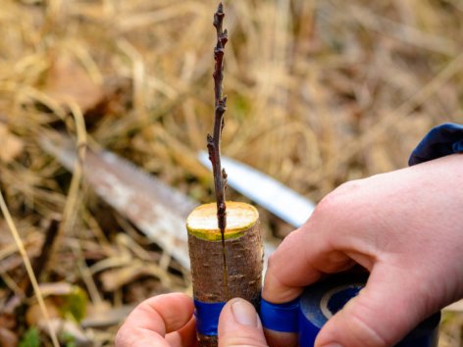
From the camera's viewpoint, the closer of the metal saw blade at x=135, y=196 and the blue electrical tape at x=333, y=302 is the blue electrical tape.
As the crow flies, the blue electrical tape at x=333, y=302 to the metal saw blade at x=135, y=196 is 35.1cm.
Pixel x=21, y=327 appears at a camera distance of 63.2cm.
